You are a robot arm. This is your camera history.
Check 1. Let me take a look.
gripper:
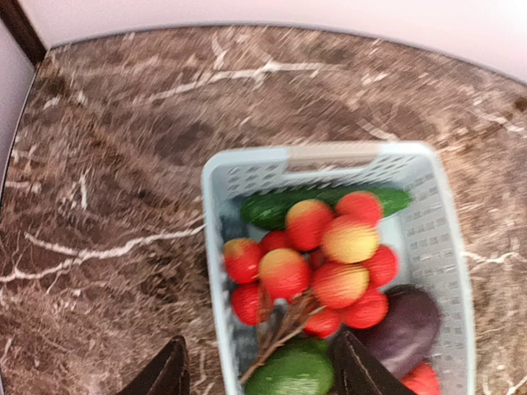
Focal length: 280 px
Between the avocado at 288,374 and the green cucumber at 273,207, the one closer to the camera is the avocado.
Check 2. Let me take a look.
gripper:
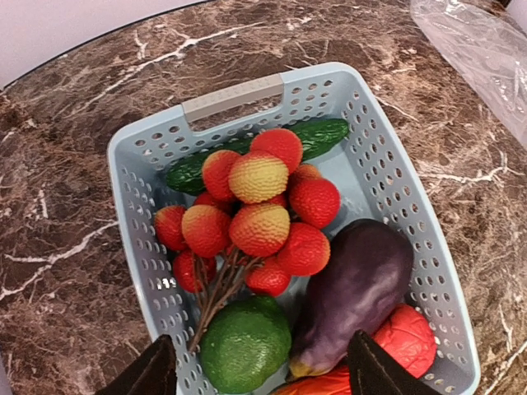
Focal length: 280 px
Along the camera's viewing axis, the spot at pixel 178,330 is 0.19 m out.
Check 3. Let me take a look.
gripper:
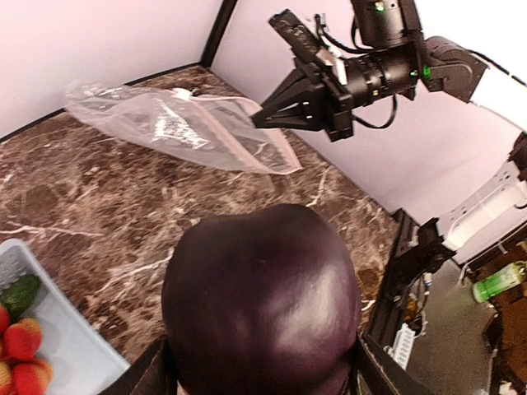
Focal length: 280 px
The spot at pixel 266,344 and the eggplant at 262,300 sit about 0.01 m from each other.
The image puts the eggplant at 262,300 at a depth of 0.07 m.
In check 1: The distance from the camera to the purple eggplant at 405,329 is 0.19 m.
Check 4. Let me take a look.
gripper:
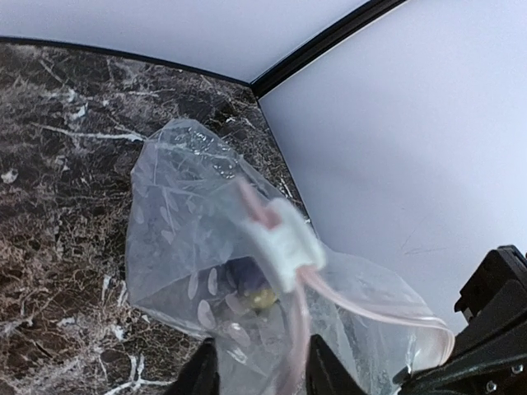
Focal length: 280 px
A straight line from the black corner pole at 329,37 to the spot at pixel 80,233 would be 0.55 m long.
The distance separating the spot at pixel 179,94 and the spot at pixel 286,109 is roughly 0.29 m.
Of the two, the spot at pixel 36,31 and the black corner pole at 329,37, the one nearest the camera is the spot at pixel 36,31.
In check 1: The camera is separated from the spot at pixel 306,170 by 0.23 m.
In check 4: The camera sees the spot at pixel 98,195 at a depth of 0.24 m.
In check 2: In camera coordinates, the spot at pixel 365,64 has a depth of 0.31 m.
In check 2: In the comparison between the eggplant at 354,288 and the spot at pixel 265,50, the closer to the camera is the eggplant at 354,288.
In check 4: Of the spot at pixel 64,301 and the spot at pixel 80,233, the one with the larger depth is the spot at pixel 80,233.
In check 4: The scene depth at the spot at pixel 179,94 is 0.38 m.
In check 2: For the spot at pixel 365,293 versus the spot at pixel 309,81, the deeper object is the spot at pixel 309,81.
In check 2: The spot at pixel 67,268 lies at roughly 0.25 m from the camera.
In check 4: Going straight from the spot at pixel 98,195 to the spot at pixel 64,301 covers 0.11 m.
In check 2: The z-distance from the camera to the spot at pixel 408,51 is 0.32 m.
